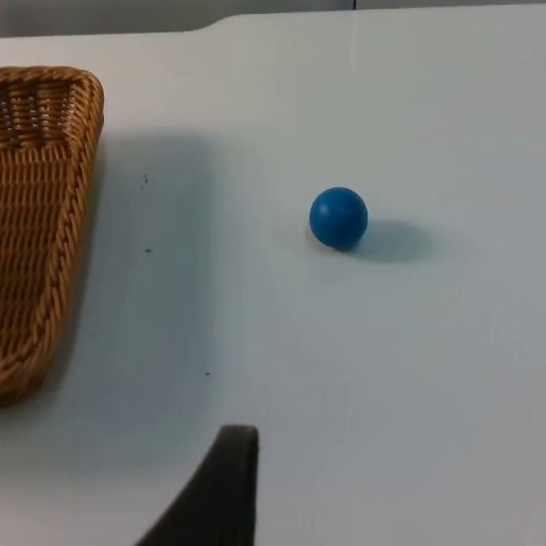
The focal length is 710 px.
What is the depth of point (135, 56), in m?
0.699
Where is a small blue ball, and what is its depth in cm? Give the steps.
Pixel: (336, 217)
Opposite edges: (324, 245), (351, 191)
Size in pixels = sqrt((351 - 324)^2 + (245 - 191)^2) = 60 px
Physical size ≈ 4.3 cm
Depth = focal length * physical size / size in pixels = 710 * 4.3 / 60 = 50.9 cm
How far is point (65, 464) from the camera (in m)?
0.420
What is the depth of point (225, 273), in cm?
51.3
